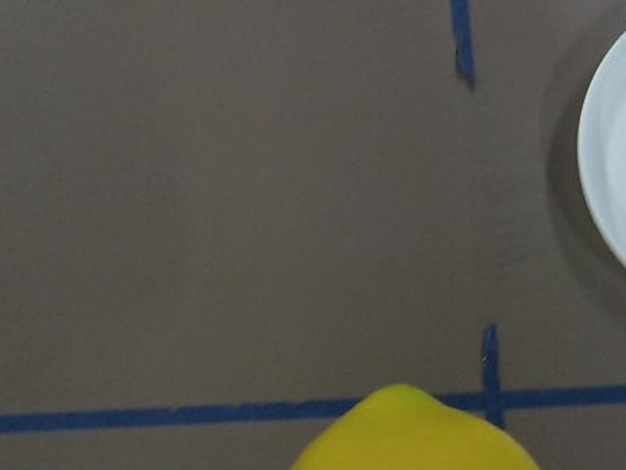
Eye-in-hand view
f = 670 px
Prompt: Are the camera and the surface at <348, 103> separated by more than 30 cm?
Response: Yep.

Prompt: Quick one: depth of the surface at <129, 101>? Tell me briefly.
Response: The camera is 38.0 cm from the surface at <129, 101>.

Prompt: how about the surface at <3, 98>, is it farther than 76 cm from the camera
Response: Nope.

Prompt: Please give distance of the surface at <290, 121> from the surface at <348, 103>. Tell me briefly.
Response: It comes to 3.3 cm.

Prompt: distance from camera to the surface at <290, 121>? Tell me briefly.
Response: 37.1 cm, roughly.

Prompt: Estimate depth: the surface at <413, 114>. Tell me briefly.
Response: The depth is 36.4 cm.

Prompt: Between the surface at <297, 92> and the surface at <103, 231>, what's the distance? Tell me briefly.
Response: They're about 13.1 cm apart.

